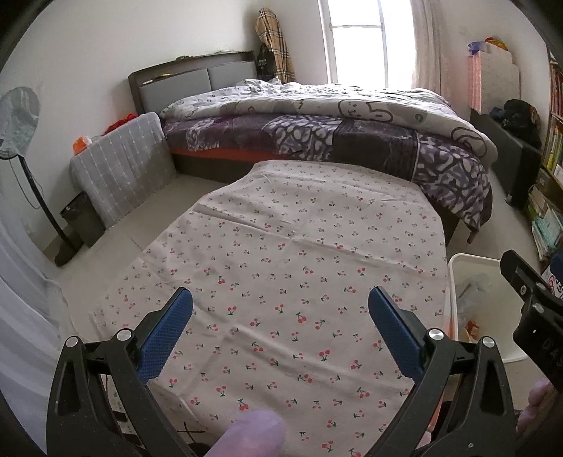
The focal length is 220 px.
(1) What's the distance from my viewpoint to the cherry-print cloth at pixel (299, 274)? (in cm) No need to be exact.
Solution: 36 cm
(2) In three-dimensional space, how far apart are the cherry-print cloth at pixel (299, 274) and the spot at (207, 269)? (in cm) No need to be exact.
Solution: 17 cm
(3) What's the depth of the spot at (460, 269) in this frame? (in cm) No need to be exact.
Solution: 33 cm
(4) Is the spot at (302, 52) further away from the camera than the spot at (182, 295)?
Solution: yes
